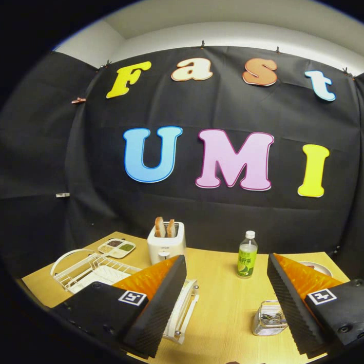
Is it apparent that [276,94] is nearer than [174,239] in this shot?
No

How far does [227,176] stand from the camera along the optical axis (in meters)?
0.713

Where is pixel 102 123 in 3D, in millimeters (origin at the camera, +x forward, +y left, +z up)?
(851, 493, 384)

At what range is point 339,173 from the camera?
587 millimetres

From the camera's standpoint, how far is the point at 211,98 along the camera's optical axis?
2.352 feet

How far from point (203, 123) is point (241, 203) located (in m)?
0.457

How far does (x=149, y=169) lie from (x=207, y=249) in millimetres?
524

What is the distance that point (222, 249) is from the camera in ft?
2.454

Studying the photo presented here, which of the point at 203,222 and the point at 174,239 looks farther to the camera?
the point at 203,222

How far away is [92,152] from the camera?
0.875 metres

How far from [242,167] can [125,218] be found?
67.5 cm

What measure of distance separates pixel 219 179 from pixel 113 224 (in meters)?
0.672

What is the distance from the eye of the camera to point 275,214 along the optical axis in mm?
682

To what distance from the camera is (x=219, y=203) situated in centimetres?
73.3

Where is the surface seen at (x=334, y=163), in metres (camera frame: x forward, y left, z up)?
(0.592, -0.759, 0.121)

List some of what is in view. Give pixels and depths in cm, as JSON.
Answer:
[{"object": "wooden table", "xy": [215, 309], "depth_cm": 33.6}]

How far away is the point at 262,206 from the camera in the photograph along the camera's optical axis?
692 millimetres
